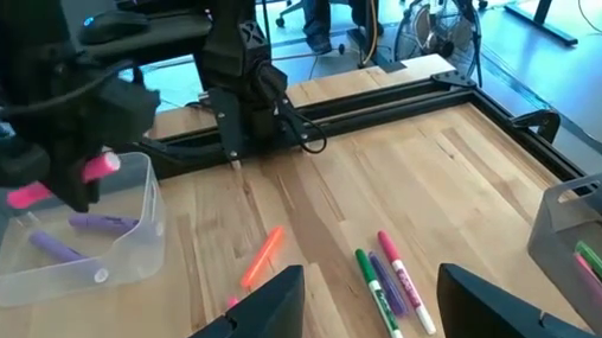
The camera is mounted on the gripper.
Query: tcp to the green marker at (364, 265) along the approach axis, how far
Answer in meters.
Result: 0.289
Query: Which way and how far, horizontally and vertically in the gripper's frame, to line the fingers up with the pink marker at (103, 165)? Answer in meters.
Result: 0.220 left / 0.022 down
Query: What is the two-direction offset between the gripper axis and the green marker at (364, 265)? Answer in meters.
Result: 0.017 right / 0.149 down
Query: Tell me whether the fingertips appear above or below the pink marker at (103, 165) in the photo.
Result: below
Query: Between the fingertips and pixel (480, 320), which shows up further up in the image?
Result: the fingertips
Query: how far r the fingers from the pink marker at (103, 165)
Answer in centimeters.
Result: 32.1
